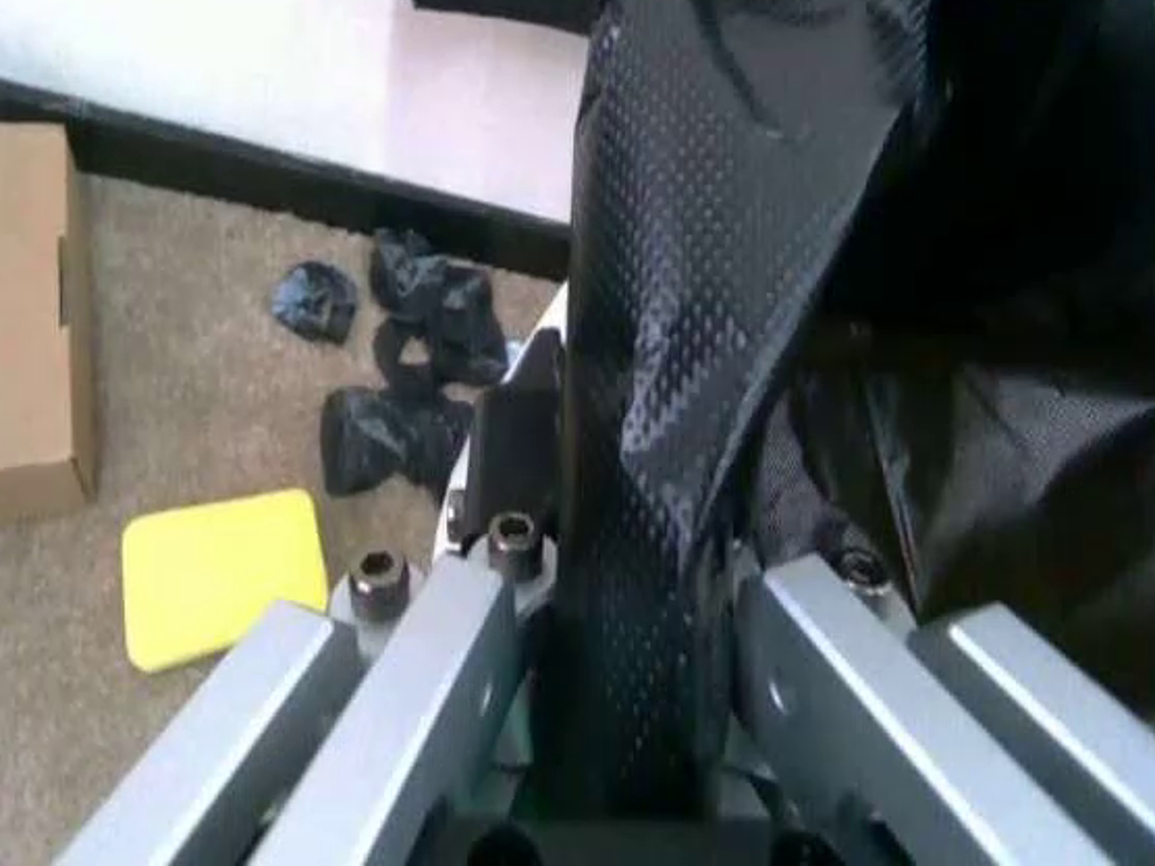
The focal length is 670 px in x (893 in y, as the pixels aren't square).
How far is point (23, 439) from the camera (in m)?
0.367
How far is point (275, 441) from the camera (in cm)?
47.3
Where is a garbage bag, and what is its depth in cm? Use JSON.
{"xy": [316, 295], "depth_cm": 52.4}
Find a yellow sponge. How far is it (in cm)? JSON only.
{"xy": [206, 565], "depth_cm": 40.1}
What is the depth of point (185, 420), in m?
0.457
